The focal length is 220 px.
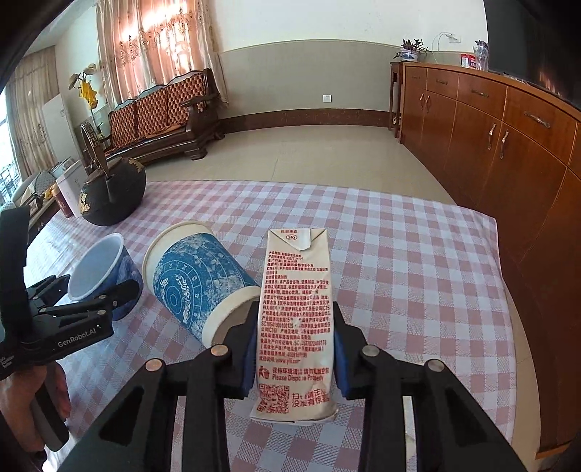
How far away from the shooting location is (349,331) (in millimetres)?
91

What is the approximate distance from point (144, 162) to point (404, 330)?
2.40m

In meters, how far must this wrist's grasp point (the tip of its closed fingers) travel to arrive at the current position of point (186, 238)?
0.09

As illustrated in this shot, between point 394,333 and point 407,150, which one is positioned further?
point 407,150

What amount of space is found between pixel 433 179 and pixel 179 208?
4.759 ft

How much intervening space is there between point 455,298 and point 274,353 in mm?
159

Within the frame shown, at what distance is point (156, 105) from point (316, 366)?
2823 millimetres

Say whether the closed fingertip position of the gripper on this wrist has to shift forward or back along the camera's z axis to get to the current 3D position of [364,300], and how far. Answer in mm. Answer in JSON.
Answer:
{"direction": "forward", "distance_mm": 36}

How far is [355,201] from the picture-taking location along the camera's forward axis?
0.849 feet

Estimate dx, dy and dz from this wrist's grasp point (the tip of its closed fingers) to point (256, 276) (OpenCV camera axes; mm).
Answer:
(-33, -14, 64)

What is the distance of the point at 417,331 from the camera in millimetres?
139

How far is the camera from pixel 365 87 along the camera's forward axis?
68.23 inches

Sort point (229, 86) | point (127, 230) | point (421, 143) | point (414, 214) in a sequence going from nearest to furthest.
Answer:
point (414, 214) → point (127, 230) → point (421, 143) → point (229, 86)

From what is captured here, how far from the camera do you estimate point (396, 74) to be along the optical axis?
4.764ft

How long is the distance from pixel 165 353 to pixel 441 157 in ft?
4.96

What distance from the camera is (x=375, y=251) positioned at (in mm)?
199

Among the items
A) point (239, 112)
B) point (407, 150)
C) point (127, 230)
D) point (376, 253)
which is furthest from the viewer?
point (239, 112)

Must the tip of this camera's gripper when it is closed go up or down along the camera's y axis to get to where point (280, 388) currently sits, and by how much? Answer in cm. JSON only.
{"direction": "down", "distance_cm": 2.1}

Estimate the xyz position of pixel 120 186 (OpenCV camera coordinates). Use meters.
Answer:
(-0.266, -0.098, 0.256)

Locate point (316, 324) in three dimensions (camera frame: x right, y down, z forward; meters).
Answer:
(0.010, 0.033, 0.095)

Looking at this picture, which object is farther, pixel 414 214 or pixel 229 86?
pixel 229 86

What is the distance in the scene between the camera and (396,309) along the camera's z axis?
0.507 ft

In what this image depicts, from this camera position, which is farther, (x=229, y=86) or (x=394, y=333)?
(x=229, y=86)

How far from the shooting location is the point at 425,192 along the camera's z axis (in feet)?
3.54

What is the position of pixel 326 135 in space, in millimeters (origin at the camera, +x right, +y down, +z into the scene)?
(306, -1057, 1841)

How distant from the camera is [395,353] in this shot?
0.13 m

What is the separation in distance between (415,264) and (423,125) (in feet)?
5.11
